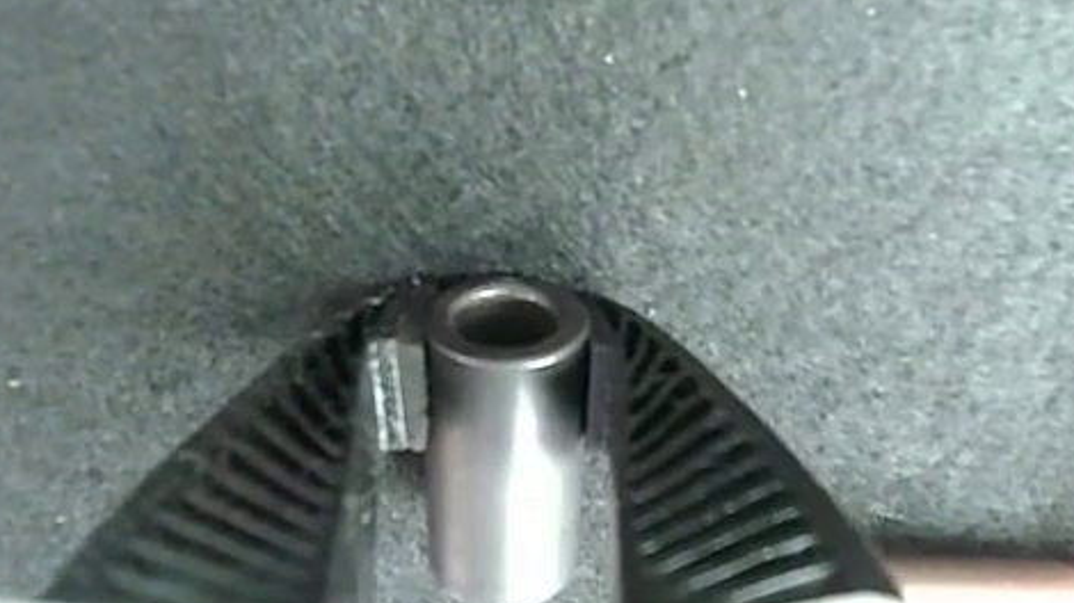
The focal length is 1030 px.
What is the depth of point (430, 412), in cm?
12.0
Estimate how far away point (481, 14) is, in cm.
12.1
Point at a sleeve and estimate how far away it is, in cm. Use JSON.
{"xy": [506, 476], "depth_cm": 11.8}
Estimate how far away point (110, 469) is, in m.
0.141
